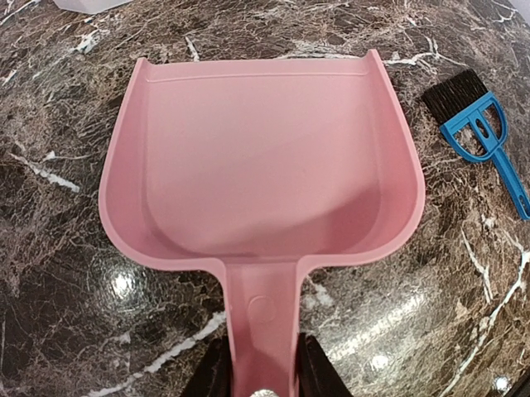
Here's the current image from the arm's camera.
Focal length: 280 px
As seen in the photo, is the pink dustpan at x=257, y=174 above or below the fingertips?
Above.
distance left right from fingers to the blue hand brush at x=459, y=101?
18.0 cm right.
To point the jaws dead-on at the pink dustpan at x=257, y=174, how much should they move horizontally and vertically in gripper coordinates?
0.3 cm left, 4.1 cm up.
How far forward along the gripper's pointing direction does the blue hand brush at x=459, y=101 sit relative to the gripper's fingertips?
16.1 cm.
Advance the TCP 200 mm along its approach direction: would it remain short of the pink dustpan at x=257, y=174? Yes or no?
No.
